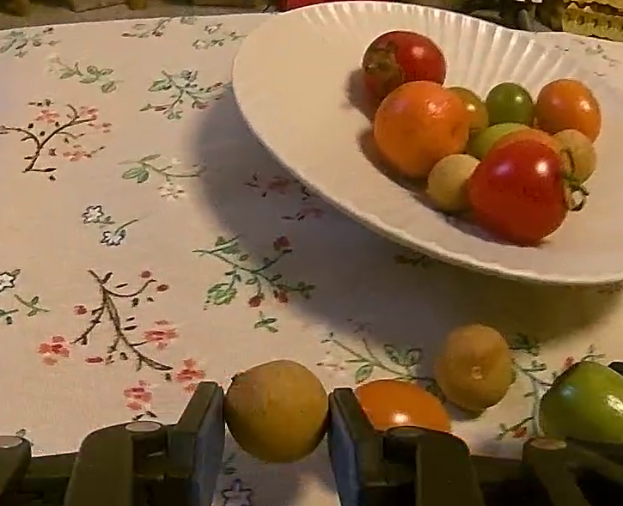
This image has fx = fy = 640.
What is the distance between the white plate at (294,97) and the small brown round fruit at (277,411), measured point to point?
16.4 centimeters.

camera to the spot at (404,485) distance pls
10.3 centimeters.

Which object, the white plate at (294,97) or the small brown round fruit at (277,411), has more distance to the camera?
The white plate.

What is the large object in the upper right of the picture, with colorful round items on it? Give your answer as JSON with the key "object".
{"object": "white plate"}

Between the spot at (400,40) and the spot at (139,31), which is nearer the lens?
The spot at (400,40).

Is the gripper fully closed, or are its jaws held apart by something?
Held apart, gripping a round object

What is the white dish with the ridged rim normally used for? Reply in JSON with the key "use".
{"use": "holding or serving food"}

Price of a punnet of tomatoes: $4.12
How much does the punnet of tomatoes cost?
$4.12

